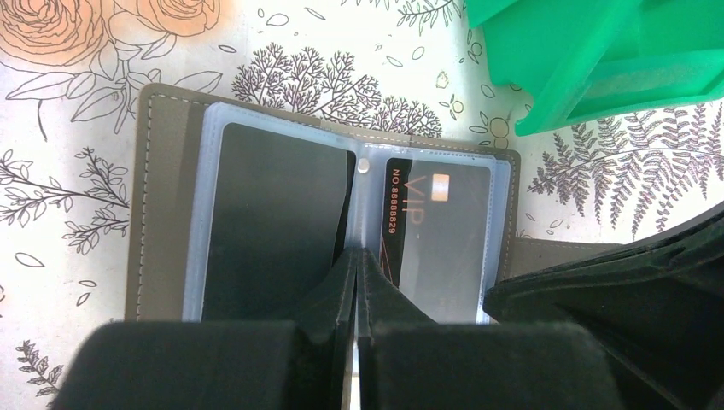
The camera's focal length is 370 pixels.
Between point (364,83) and point (131,102), the one more in the foreground is point (131,102).
The z-distance from the camera to point (64,179) is 0.120 m.
The depth at point (596,264) is 0.131 m.
Point (64,179) and point (596,264) are 0.185 m apart.
The real-world distance between point (572,24) and point (166,264) is approximately 0.157 m.
From the lens, point (166,264) is about 0.123 m away.
